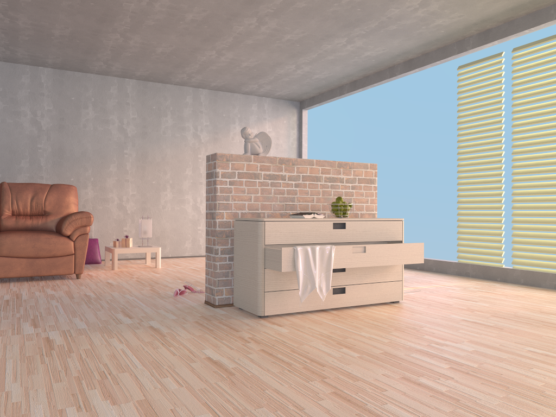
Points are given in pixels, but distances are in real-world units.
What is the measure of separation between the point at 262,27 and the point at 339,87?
2433mm

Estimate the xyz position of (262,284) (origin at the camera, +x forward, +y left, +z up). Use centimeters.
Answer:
(294, 9, -47)

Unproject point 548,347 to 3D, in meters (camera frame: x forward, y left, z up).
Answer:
(2.33, -1.31, -0.68)

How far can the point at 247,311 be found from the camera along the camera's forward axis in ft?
10.3

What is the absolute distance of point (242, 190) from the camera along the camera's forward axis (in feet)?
11.1

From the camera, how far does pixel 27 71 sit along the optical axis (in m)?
5.98

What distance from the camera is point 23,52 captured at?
550 centimetres

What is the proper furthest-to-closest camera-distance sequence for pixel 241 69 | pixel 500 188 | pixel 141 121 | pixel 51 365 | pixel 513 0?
1. pixel 141 121
2. pixel 241 69
3. pixel 500 188
4. pixel 513 0
5. pixel 51 365

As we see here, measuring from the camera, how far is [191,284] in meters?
3.95

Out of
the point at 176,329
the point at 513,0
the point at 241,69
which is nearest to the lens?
the point at 176,329

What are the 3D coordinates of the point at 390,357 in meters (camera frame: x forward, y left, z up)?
(2.17, -0.51, -0.67)

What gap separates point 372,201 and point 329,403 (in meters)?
2.48

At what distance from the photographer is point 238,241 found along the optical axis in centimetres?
320

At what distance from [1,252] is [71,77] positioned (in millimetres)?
2833

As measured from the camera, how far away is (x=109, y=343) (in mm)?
2363

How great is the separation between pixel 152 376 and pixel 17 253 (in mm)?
3104

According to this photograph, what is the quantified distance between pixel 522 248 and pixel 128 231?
4778 millimetres

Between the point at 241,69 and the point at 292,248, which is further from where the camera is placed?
the point at 241,69

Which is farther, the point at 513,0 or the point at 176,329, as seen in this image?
the point at 513,0

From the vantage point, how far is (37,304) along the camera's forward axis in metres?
3.35

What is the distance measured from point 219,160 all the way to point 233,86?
391 centimetres

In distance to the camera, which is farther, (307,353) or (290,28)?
(290,28)

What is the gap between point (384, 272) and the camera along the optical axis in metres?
3.40
